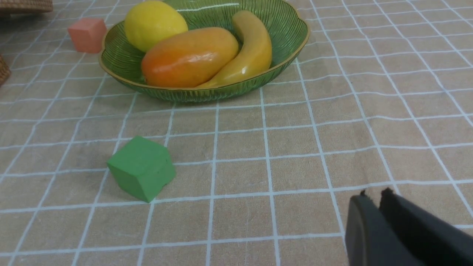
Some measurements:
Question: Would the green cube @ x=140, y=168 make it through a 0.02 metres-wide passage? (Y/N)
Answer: N

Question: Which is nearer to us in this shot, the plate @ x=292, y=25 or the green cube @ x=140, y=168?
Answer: Looks like the green cube.

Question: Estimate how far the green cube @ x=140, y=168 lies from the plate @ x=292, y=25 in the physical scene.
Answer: My estimate is 10.8 inches.

